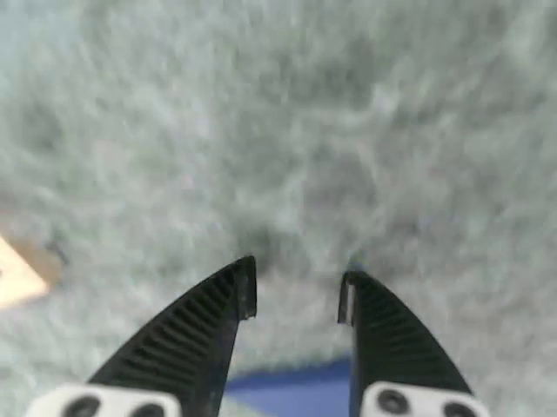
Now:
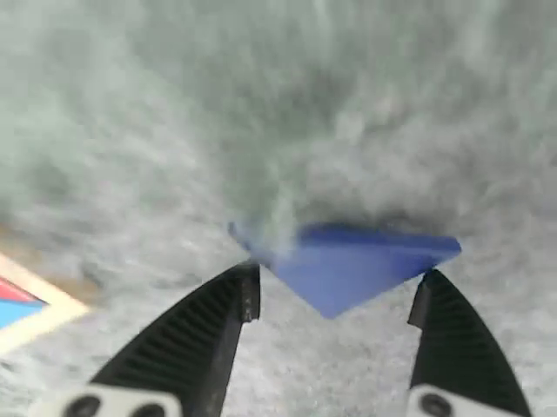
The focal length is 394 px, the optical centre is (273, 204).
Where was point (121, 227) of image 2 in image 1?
[109, 191]
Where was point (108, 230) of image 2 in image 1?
[93, 193]
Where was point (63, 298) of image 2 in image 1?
[22, 266]
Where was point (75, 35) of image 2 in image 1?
out of view
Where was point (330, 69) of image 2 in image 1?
[373, 42]
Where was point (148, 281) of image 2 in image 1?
[122, 264]
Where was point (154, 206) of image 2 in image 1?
[152, 171]
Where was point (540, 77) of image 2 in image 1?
out of view
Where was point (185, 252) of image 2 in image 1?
[173, 234]
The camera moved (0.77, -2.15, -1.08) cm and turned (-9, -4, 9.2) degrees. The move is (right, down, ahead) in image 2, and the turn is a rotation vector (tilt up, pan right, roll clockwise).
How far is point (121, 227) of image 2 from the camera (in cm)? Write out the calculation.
Match in image 1: (109, 191)
Lens distortion: small
Without the rotation = (109, 191) rotated by (9, 4, -9.2) degrees = (134, 154)
Parallax in y = 154 - 227 = -73 px
Pixels from centre = 154 - 204 = -50 px
Depth = (focal length · move down - pixels from centre · move ahead) / parallax = (394 · (-2.15) - (-50) · (-1.08)) / (-73) = (-847.1 - 54) / (-73) = -901.1 / (-73) = 12.3 cm
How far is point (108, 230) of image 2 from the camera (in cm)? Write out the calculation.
Match in image 1: (93, 193)
Lens distortion: small
Without the rotation = (93, 193) rotated by (9, 4, -9.2) degrees = (119, 158)
Parallax in y = 158 - 230 = -72 px
Pixels from centre = 158 - 204 = -46 px
Depth = (focal length · move down - pixels from centre · move ahead) / parallax = (394 · (-2.15) - (-46) · (-1.08)) / (-72) = (-847.1 - 49.68) / (-72) = -896.78 / (-72) = 12.5 cm
